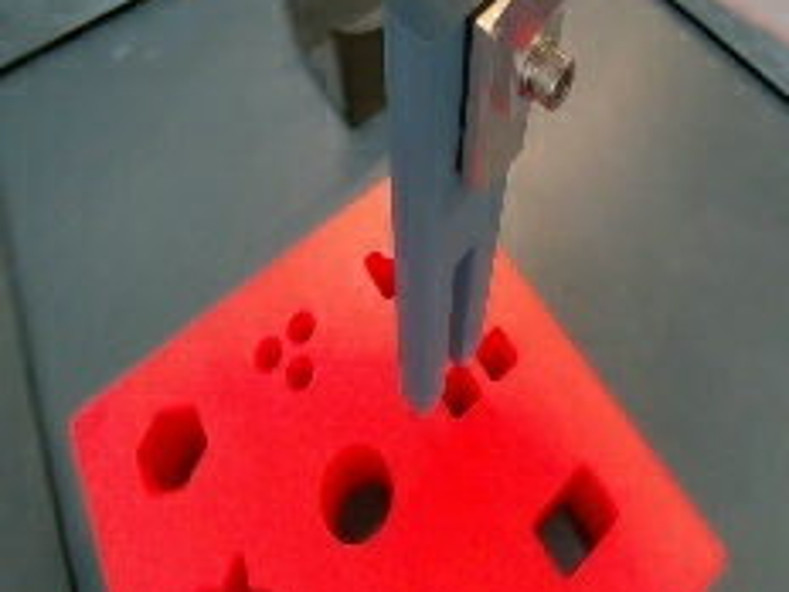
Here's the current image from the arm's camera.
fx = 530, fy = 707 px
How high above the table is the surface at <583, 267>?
0.0 cm.

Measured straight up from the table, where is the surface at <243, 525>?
5.0 cm.

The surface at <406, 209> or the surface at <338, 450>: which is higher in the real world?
The surface at <406, 209>.

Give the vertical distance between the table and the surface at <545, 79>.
23.1 cm.

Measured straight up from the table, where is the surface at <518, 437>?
4.9 cm.

